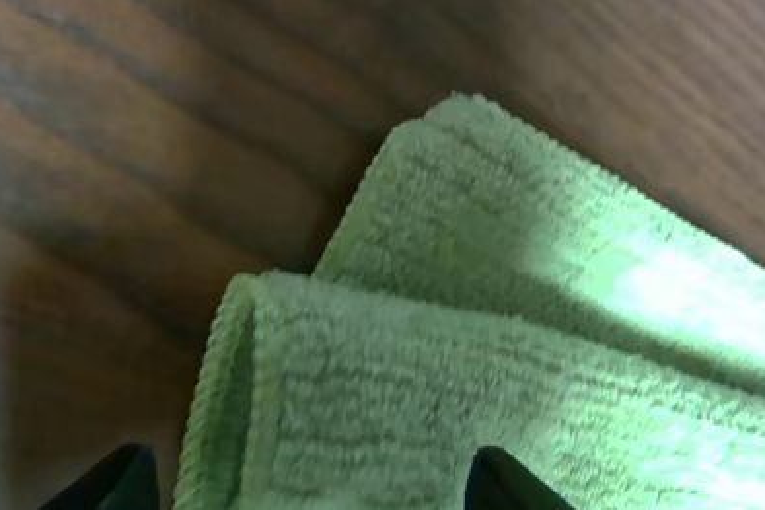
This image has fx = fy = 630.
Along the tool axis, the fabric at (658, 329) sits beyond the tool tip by 54 millimetres.
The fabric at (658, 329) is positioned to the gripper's right.
